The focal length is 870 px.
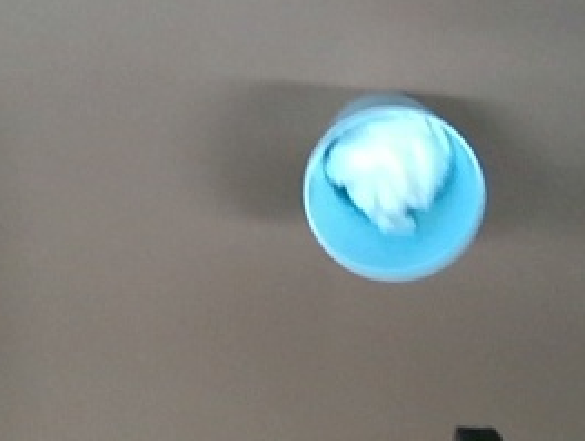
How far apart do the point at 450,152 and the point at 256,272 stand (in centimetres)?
13.3

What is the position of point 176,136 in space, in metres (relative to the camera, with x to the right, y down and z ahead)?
(-0.061, -0.044, 0.452)

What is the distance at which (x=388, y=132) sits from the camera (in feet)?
1.34

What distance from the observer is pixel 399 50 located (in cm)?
43.2

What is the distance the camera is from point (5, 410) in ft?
1.70

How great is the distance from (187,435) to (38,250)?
141mm

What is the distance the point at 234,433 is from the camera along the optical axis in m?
0.52

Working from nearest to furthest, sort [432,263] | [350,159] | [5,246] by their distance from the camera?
[432,263]
[350,159]
[5,246]

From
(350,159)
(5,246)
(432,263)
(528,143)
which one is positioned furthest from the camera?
(5,246)

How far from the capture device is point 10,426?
52.1 centimetres

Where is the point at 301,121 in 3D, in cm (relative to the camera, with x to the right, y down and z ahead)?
(0.4, -5.2, 44.7)

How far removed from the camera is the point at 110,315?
491 millimetres

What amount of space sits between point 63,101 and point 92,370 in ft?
0.53

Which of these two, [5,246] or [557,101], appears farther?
[5,246]

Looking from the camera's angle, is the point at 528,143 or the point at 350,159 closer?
the point at 350,159

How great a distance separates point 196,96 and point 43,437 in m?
0.23

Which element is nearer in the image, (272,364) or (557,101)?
(557,101)

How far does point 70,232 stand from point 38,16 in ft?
0.39

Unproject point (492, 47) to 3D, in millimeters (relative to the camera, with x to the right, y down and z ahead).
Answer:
(100, -86, 430)

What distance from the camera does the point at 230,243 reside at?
1.553 ft

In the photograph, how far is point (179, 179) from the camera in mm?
461

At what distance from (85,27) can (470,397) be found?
0.29 meters

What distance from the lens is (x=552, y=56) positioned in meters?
0.43
